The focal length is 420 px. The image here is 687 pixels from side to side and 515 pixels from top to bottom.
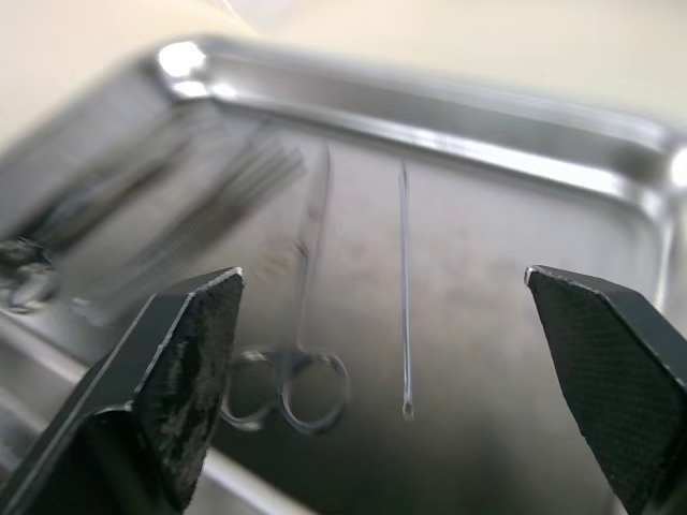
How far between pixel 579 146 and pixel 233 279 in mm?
161

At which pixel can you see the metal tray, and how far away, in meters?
(538, 162), 0.189 meters

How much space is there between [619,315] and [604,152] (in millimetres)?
136

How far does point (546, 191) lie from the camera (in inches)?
7.24

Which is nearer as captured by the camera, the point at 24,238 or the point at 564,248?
the point at 564,248

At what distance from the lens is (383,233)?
183 millimetres

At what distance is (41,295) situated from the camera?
0.604 ft

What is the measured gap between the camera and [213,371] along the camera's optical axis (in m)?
0.077

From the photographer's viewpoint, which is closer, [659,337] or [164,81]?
[659,337]

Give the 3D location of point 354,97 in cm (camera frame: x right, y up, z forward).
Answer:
(0.6, 8.4, 22.5)

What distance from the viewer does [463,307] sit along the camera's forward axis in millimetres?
155

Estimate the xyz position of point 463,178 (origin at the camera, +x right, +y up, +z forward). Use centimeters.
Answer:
(5.6, 3.5, 19.7)

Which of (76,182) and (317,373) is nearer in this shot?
(317,373)

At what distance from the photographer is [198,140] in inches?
9.24

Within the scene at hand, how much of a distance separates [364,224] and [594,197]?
0.099 m

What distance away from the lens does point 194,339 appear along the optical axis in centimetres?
7.0

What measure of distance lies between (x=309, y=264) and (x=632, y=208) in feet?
0.448

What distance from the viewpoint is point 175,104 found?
0.260 meters
